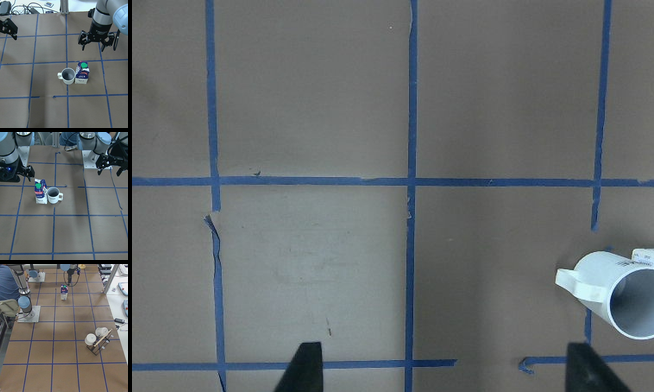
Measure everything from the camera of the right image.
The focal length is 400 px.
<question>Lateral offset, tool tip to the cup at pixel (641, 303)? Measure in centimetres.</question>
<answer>Right 26.7 cm.</answer>
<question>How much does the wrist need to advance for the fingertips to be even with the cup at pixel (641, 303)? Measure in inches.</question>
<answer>~12.6 in.</answer>
